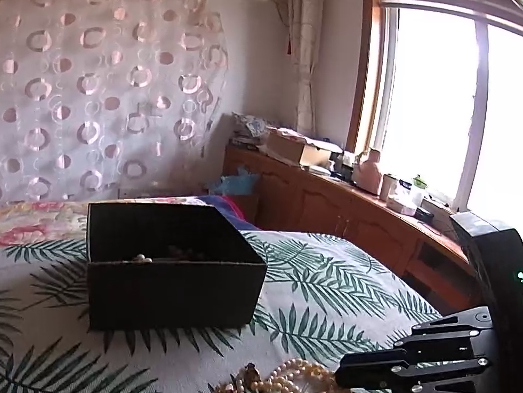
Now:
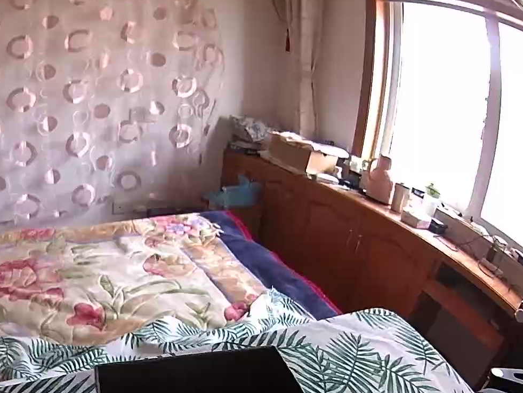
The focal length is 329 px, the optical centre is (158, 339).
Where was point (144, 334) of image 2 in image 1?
hidden
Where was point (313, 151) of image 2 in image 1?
[307, 144]
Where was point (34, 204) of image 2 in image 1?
[45, 186]
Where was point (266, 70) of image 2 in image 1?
[268, 71]
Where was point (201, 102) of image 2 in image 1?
[205, 98]
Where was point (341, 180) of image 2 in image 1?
[333, 173]
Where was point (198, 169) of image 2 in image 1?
[200, 161]
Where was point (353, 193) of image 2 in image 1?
[343, 183]
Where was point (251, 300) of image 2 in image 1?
hidden
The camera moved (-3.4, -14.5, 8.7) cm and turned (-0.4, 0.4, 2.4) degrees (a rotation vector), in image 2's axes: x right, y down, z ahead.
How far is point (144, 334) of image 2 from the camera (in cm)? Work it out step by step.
In image 1: hidden, so can't triangulate
Estimated depth ~ 66.9 cm
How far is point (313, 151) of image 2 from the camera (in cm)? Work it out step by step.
In image 1: (307, 144)
Lens distortion: too large to triangulate
Estimated depth ~ 131.5 cm
